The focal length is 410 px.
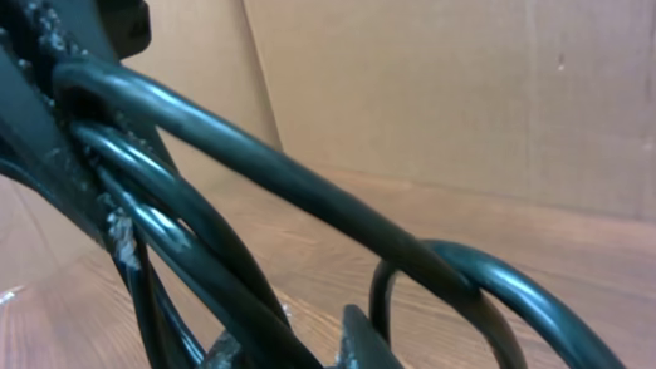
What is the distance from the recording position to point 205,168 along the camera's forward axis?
42.45 inches

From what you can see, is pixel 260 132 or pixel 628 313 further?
pixel 260 132

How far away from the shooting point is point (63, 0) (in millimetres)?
72

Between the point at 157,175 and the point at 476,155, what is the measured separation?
717 mm

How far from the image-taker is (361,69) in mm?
820

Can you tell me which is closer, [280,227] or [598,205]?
[598,205]

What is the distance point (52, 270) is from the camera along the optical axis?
2.782 feet

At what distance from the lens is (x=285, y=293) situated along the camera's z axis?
2.009 feet

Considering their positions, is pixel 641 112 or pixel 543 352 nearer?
pixel 543 352

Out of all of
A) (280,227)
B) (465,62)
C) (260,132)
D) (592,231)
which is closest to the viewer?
(592,231)

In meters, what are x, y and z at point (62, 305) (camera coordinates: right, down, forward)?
(-0.482, 0.220, 0.719)

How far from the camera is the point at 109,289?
736mm

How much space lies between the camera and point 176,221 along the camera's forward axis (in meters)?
0.065

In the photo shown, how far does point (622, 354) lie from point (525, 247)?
0.190 m

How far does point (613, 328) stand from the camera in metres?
0.438

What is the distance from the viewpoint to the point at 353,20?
30.69 inches

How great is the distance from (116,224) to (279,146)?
112.7 centimetres

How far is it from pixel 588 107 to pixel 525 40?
0.412 feet

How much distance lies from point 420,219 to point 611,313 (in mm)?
308

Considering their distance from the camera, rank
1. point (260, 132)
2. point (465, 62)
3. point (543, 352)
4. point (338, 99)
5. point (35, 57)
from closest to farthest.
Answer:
point (35, 57)
point (543, 352)
point (465, 62)
point (338, 99)
point (260, 132)

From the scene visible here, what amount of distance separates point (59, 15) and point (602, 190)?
693 mm

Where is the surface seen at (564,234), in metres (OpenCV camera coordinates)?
(0.336, 0.070, 0.594)

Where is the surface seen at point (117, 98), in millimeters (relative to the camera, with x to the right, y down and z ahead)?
(-34, -14, 63)
